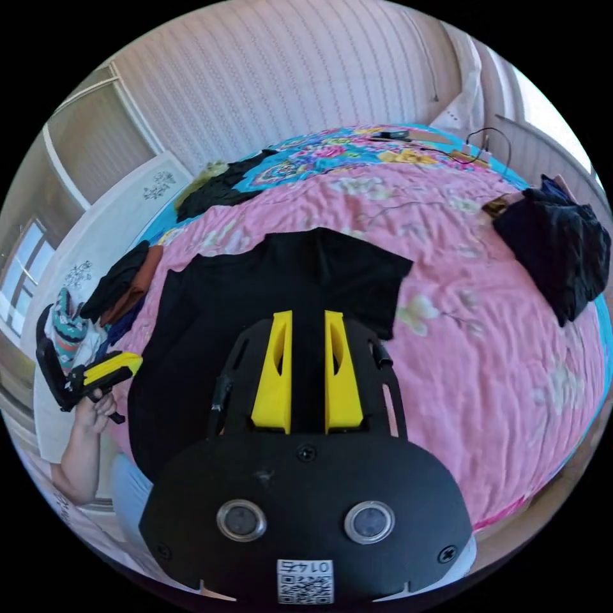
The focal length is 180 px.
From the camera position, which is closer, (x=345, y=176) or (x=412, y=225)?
(x=412, y=225)

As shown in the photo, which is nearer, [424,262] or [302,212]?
[424,262]

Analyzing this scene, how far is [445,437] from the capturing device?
0.521ft

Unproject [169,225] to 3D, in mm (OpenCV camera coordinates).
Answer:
(-1036, -648, 1013)

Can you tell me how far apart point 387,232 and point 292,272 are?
0.236 m

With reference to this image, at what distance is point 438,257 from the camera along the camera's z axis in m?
0.299

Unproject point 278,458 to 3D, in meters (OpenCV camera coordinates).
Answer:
(-0.009, 0.044, 0.042)

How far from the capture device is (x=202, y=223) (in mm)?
682

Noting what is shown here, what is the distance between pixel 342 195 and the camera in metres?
0.467

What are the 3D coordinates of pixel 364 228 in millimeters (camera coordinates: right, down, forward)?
(137, -198, 387)

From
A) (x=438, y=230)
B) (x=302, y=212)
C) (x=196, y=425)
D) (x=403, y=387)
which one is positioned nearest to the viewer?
(x=403, y=387)

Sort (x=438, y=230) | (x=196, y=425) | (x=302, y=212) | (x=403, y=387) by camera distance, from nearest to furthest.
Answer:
(x=403, y=387), (x=196, y=425), (x=438, y=230), (x=302, y=212)

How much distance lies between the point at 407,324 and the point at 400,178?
0.544 meters

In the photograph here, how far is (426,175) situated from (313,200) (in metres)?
0.450

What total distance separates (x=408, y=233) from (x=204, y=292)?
1.722 ft

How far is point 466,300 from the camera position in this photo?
237mm

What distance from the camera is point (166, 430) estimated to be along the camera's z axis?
0.869 feet

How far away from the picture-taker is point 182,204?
989 mm

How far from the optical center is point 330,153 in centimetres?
78.3

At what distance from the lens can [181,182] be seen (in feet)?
4.753

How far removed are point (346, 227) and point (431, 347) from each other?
13.09 inches

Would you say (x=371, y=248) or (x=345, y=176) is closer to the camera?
(x=371, y=248)

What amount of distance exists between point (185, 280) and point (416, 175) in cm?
85.9
